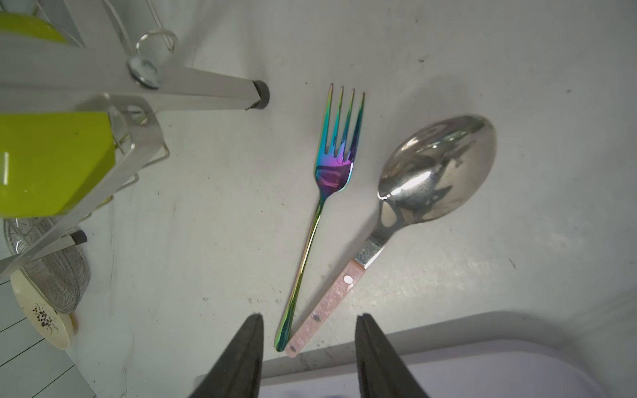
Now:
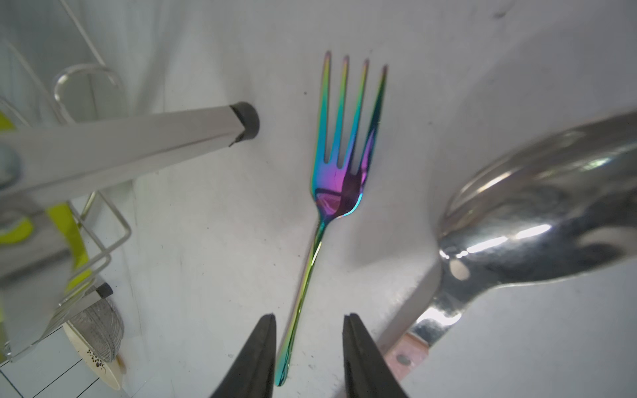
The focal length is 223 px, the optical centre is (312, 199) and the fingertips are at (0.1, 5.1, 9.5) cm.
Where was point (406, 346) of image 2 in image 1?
[351, 268]
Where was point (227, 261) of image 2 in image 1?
[221, 209]
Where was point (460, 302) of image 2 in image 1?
[387, 234]
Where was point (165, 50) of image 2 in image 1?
[201, 28]
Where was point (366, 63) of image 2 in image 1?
[353, 91]
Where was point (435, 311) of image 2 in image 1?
[371, 243]
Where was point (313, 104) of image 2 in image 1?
[312, 93]
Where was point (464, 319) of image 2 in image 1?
[388, 246]
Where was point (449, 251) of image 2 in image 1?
[382, 195]
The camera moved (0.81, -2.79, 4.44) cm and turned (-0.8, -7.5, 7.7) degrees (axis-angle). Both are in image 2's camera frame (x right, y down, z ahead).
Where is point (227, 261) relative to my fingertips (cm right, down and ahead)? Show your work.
In image 1: (221, 209)
Lens distortion: small
With the camera's turn undone = (221, 209) rotated by (0.8, 7.5, -7.7) degrees = (255, 215)
Disparity in y = 215 - 261 = -46 px
Pixels from centre = 215 - 199 = 16 px
Depth = (focal length * move down - pixels from centre * move ahead) / disparity = (223 * (-2.79) - 16 * 4.44) / (-46) = (-622.17 - 71.04) / (-46) = -693.21 / (-46) = 15.1 cm
Right of the camera ~ -5.7 cm
Down from the camera ~ 3.9 cm
Offset = (right, down, depth) - fingertips = (-5.7, 3.9, 15.1) - (0.1, 5.1, 9.5) = (-5.8, -1.2, 5.6) cm
Would closing now pinch that exact spot? no
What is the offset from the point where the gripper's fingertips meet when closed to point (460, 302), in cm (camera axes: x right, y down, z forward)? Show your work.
In image 1: (387, 234)
Lens distortion: small
With the camera's turn undone = (387, 234) rotated by (0.8, 7.5, -7.7) degrees = (425, 220)
Disparity in y = 220 - 302 = -82 px
Pixels from centre = 220 - 199 = 21 px
Depth = (focal length * move down - pixels from centre * move ahead) / disparity = (223 * (-2.79) - 21 * 4.44) / (-82) = (-622.17 - 93.24) / (-82) = -715.41 / (-82) = 8.7 cm
Right of the camera ~ 5.8 cm
Down from the camera ~ 3.8 cm
Offset = (right, down, depth) - fingertips = (5.8, 3.8, 8.7) - (0.1, 5.1, 9.5) = (5.7, -1.3, -0.8) cm
Would closing now pinch that exact spot? no
